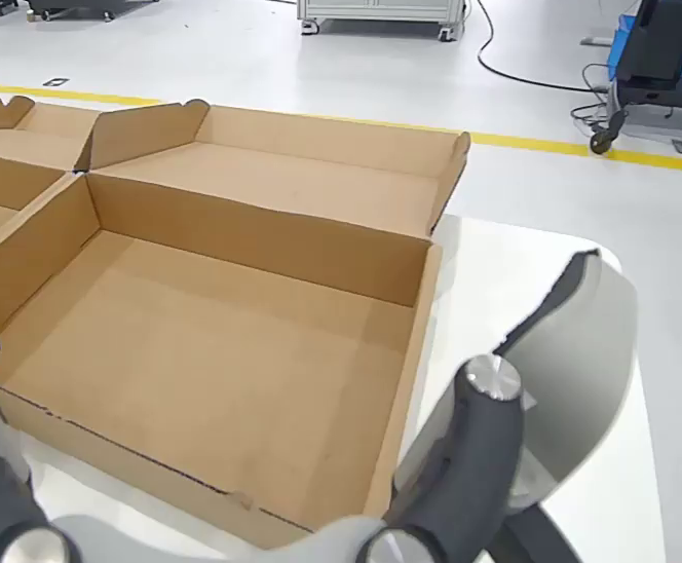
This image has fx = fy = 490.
Please compute the straight-line distance between point [488, 395] and point [235, 406]. Give it in cm. Round it. Digits only.
Answer:
27
What depth would a depth sensor at the camera report for point [488, 395]? Give it in cm. Round it. Digits only.
Answer:
9
Please estimate how far point [271, 91] lies from point [680, 193]. Give it in cm. Round it. Digits only.
Answer:
154
distance camera point [209, 52]
Give it in cm. Round it. Digits only.
Answer:
250
